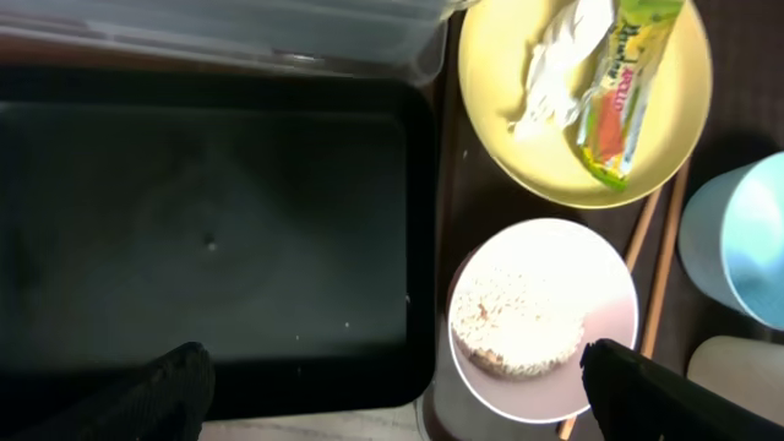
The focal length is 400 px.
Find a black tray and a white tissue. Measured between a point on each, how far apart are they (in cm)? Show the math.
Black tray: pixel (218, 197), depth ≈ 24.6 cm
White tissue: pixel (576, 31), depth ≈ 25.4 cm
Gap across the image ≈ 25.0 cm
Depth gap = 25.4 - 24.6 = 0.8 cm
Straight-line distance = sqrt(gap across the image^2 + depth gap^2) = sqrt(25.0^2 + 0.8^2) = 25.0 cm
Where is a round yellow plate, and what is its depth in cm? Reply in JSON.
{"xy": [505, 25], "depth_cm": 26.7}
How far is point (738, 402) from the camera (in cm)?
25.3
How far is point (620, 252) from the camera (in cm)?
29.1
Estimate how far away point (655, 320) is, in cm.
29.1
